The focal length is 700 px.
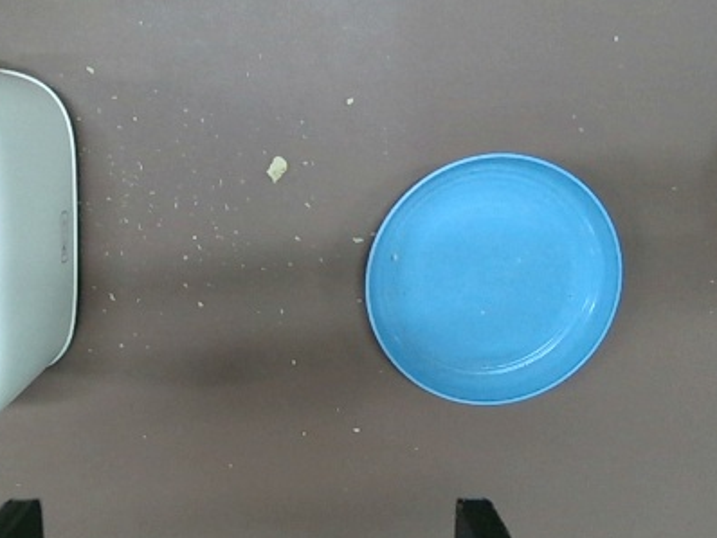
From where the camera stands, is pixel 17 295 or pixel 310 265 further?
pixel 310 265

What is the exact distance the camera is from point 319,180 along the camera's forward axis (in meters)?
0.540

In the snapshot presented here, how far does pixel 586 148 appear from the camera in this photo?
55.6cm

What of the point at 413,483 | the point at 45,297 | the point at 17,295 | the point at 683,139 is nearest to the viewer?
the point at 17,295

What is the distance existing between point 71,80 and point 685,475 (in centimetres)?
60.2

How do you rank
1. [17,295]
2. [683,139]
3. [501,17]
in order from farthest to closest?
1. [683,139]
2. [501,17]
3. [17,295]

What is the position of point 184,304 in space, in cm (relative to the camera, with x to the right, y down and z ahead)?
(-14.0, 2.9, 55.0)

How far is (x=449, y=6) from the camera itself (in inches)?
20.53

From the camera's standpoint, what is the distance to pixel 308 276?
0.556 meters

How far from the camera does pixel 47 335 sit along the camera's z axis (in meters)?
0.474

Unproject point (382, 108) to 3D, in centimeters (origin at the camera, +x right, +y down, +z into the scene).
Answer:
(1.8, -12.2, 53.3)

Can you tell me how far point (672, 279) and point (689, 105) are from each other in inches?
5.46

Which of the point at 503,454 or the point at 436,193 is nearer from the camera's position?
the point at 436,193

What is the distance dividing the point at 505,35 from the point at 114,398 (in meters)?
0.421

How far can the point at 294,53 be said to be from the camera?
0.517 meters

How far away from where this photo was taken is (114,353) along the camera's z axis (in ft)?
1.815

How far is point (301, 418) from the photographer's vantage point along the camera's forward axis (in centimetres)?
58.2

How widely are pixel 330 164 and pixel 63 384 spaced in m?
0.281

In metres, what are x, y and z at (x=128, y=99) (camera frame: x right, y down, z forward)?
(-0.174, -0.128, 0.511)

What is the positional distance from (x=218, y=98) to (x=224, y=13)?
6.2 cm

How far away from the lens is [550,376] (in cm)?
57.5

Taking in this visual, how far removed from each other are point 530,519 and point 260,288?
12.21 inches
